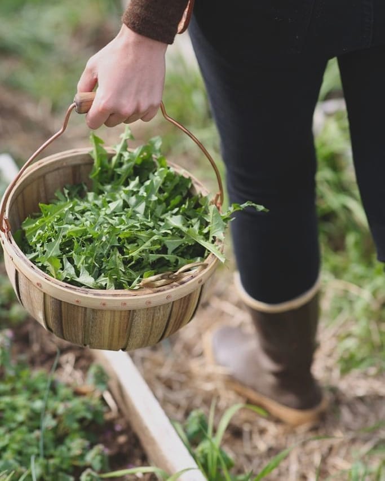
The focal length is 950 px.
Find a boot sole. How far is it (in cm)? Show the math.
Location: (266, 401)
Endpoints: (203, 351), (315, 423)
Apparent span = √((315 − 203)² + (423 − 351)²) = 133 px
Actual span ≈ 23.5 cm
Distance from the camera = focal length × actual span / apparent span = 950 × 23.5 / 133 = 167.9 cm
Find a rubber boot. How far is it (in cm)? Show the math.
Location: (274, 358)
Endpoints: (243, 291), (293, 424)
Apparent span = √((293 − 243)² + (424 − 291)²) = 142 px
Actual span ≈ 24.5 cm
Distance from the camera = focal length × actual span / apparent span = 950 × 24.5 / 142 = 163.9 cm
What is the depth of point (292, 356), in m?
1.565
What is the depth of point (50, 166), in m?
1.303
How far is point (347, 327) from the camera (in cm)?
180.6
